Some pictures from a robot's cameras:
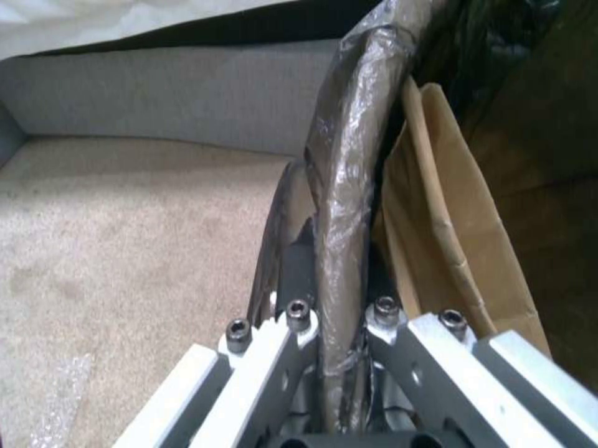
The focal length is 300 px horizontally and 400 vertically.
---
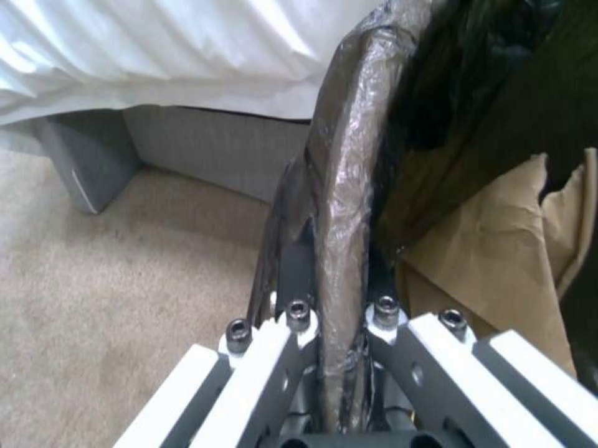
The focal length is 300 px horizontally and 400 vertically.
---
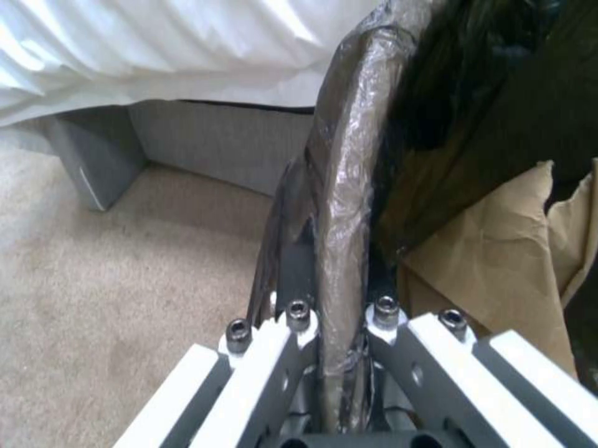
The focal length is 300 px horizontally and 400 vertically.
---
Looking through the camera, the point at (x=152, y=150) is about 69.8 centimeters away.
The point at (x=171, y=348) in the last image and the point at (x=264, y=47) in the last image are 33.9 centimeters apart.
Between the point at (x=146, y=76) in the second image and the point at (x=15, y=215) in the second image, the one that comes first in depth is the point at (x=146, y=76) in the second image.
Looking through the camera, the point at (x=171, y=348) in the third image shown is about 44.6 centimeters away.
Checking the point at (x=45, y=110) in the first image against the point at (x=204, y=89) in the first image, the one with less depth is the point at (x=204, y=89) in the first image.
